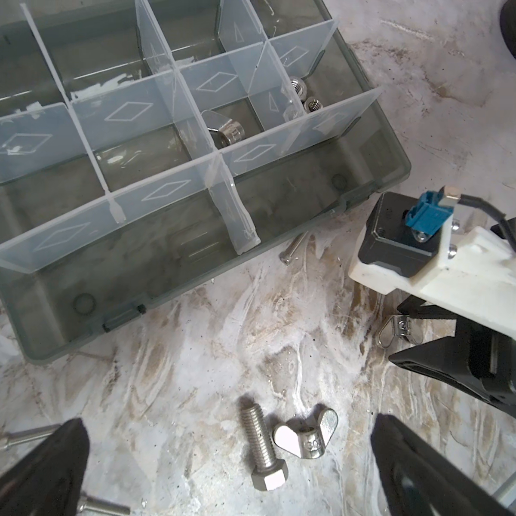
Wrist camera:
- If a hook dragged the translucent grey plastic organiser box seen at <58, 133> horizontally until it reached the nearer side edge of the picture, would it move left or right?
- left
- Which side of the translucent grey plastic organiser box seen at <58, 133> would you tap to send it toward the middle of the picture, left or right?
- left
